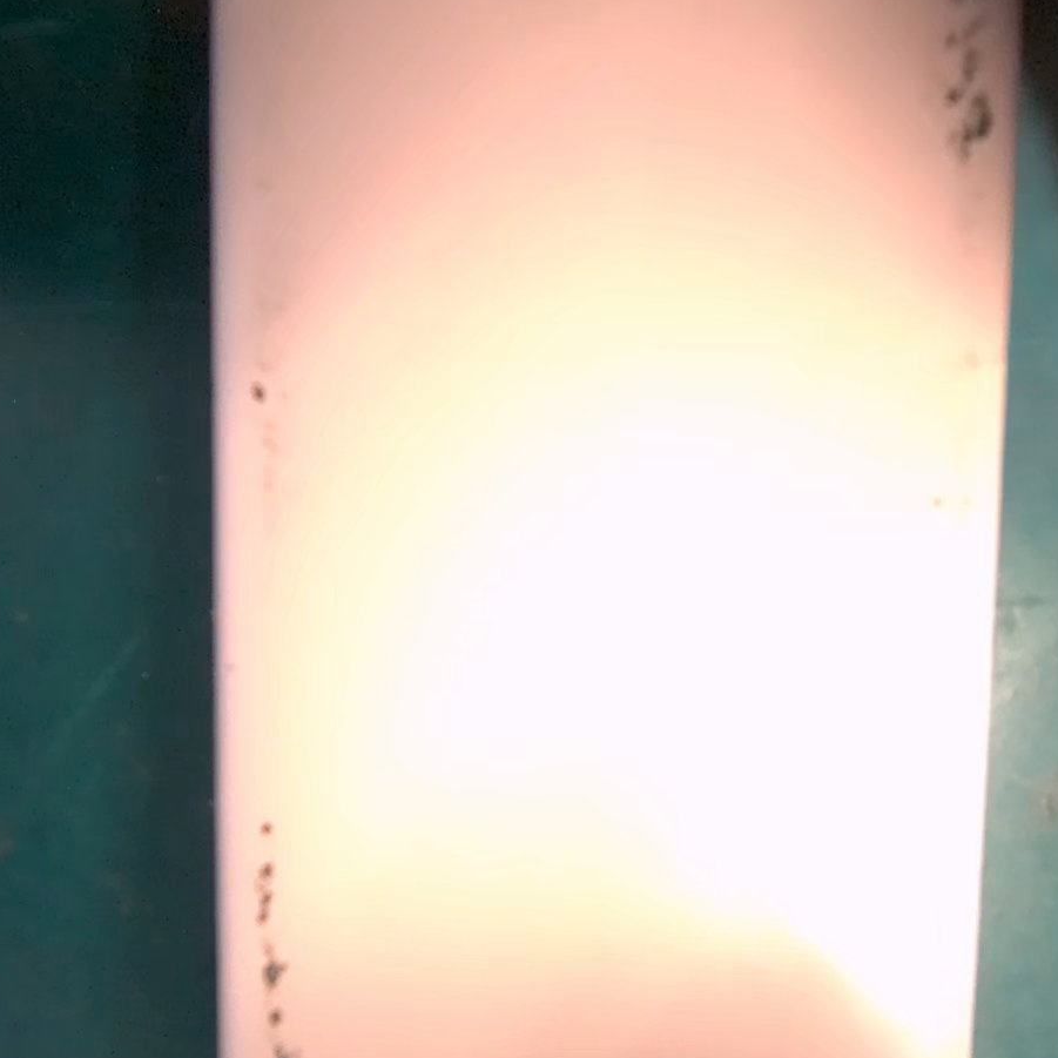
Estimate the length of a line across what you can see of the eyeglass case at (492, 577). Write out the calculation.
Actual span ≈ 7.0 cm
Edges: (220, 577), (994, 577)
Span in the image = 994 - 220 = 774 px
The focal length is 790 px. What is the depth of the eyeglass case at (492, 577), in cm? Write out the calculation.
Distance from the camera = focal length × actual span / span in the image = 790 × 7.0 / 774 = 7.1 cm
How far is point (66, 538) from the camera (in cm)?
8.7
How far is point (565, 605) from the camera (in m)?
0.07
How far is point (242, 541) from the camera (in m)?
0.07
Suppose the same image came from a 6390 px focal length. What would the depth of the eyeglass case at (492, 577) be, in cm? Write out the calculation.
Distance from the camera = focal length × actual span / span in the image = 6390 × 7.0 / 774 = 57.8 cm
